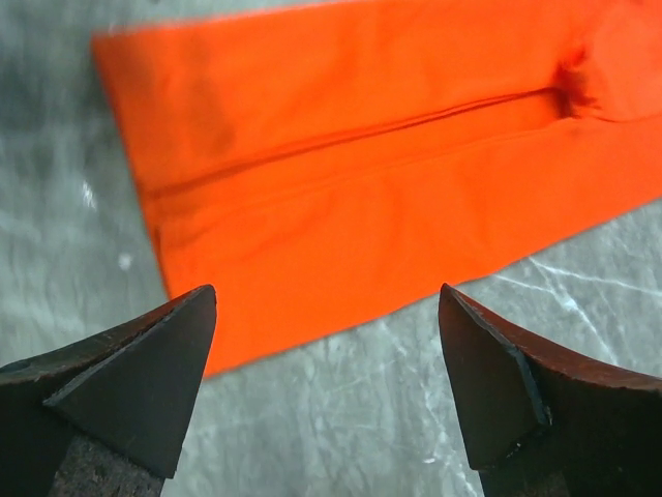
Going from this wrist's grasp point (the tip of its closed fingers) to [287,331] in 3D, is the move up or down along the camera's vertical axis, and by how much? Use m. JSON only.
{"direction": "down", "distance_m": 0.040}

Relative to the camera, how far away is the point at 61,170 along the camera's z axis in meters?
0.250

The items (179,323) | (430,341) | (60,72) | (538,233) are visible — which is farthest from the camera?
(538,233)

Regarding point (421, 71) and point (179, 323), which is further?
point (421, 71)

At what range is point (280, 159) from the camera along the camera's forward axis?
0.289 metres

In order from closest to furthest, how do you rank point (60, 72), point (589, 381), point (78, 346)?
1. point (589, 381)
2. point (78, 346)
3. point (60, 72)

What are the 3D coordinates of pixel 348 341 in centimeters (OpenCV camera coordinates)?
(0.7, 6.9, 29.8)

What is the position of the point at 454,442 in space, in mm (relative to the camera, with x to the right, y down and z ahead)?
(91, 154, 318)

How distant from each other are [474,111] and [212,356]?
0.282 meters

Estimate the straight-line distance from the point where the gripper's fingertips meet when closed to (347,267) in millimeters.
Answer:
146

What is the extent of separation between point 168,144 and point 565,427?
0.879 feet

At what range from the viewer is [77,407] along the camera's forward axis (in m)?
0.073

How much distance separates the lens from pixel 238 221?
0.904ft

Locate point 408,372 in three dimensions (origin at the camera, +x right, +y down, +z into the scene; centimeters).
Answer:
(5.3, 9.6, 31.0)

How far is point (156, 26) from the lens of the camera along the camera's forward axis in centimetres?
27.4

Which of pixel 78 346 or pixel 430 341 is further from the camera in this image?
pixel 430 341

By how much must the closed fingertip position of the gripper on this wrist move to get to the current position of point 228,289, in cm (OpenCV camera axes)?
(-6.8, 1.0, 11.9)

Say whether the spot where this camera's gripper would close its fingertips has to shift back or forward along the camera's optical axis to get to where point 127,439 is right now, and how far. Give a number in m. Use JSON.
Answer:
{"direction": "back", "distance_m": 0.059}

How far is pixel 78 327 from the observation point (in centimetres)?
24.6

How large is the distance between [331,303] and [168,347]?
0.609 ft

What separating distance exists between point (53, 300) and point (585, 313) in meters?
0.419

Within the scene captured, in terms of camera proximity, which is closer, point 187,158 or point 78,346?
point 78,346

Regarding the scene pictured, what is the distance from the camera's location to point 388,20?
0.322 meters

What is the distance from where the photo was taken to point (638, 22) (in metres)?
0.394

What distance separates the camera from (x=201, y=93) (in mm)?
276

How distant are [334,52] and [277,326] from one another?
0.680ft

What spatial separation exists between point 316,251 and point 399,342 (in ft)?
0.315
